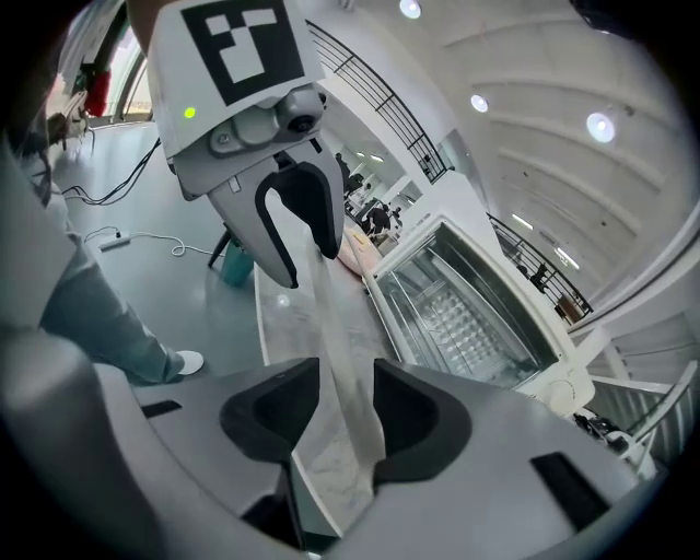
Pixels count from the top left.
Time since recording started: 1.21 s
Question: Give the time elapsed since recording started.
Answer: The time elapsed since recording started is 1.21 s.

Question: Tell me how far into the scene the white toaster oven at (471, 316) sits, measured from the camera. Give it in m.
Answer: 0.401 m

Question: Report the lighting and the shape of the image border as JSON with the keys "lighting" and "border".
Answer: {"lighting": "bright indoor lighting", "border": "dark, rounded fisheye edges"}

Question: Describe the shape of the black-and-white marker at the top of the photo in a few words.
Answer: Square, with a blocky pattern

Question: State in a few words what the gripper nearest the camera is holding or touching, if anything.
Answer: A long, pale, translucent strip

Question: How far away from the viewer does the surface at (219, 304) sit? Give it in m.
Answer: 0.791 m

